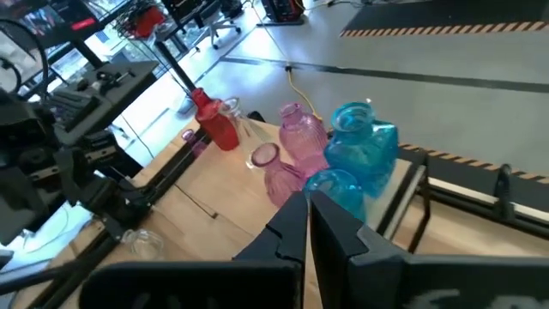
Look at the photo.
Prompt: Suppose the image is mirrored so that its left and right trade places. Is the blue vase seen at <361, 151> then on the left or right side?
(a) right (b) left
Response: b

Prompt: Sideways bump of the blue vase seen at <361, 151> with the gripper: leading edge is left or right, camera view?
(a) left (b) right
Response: b

